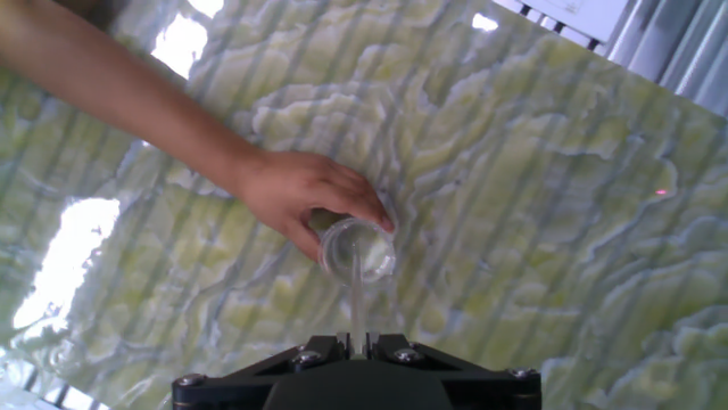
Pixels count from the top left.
By my estimate, pixel (457, 65) is 55 cm from the camera.
Pixel (441, 349) is at a depth of 56 cm.
The estimated depth of pixel (30, 67) from the camera is 48 cm.
As the crow flies, pixel (457, 65) to pixel (614, 57) is 16 cm.
The depth of pixel (606, 171) is 55 cm.
The distance between the camera and pixel (204, 120) comes out to 52 cm.
